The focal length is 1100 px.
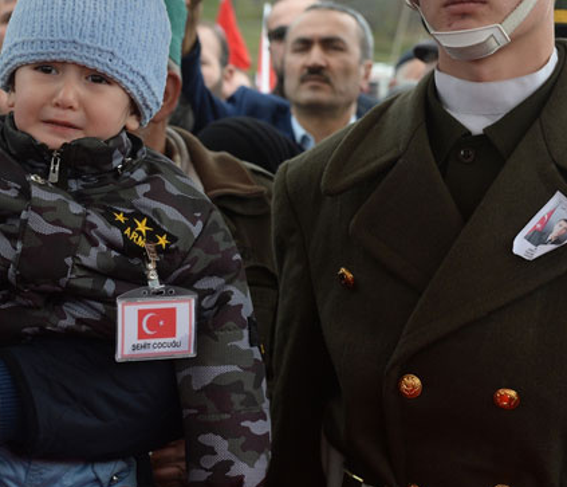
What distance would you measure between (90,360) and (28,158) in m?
0.42

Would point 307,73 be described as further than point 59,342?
Yes

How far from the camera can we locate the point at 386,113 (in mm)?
2776

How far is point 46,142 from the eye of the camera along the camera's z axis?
218 centimetres

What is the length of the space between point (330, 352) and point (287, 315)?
0.65 ft

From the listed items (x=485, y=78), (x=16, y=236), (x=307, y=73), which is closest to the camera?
(x=16, y=236)

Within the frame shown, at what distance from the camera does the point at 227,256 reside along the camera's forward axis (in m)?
2.28

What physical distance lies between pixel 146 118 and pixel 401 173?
1.99ft

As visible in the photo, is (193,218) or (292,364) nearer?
(193,218)

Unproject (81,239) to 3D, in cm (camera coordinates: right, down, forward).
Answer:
(-39, -1, 212)

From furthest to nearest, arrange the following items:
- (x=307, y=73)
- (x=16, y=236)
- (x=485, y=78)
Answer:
(x=307, y=73) → (x=485, y=78) → (x=16, y=236)

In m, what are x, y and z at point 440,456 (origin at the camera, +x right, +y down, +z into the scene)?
(0.34, 0.47, 2.42)

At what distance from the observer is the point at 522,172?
7.84ft

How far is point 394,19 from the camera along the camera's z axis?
42.8 meters

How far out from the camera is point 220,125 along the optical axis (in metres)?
4.34

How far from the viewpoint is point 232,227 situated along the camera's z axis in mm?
3258

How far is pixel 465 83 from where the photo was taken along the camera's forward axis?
99.7 inches

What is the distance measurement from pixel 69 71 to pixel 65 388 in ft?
2.11

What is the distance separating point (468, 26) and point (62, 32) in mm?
881

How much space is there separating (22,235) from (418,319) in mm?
862

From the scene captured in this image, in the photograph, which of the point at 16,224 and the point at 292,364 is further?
the point at 292,364

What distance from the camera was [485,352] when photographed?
2.33 metres

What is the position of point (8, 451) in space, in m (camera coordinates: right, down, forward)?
(-0.55, 0.42, 2.19)
